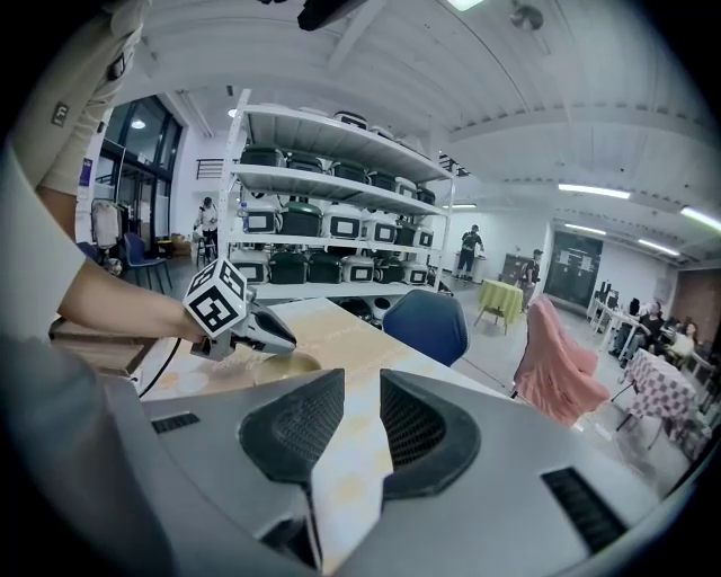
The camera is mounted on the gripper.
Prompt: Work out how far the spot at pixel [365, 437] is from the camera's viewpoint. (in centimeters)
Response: I'd estimate 21.6 cm.

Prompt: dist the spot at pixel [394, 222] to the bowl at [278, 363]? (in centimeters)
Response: About 142.4 cm, straight-line.

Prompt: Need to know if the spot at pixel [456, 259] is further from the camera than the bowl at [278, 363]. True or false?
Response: True.

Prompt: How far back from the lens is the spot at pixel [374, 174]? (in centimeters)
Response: The spot at pixel [374, 174] sits about 128.0 cm away.

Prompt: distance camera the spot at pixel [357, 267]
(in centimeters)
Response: Estimated at 156.7 cm.

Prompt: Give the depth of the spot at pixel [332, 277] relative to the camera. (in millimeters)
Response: The spot at pixel [332, 277] sits about 1444 mm away.

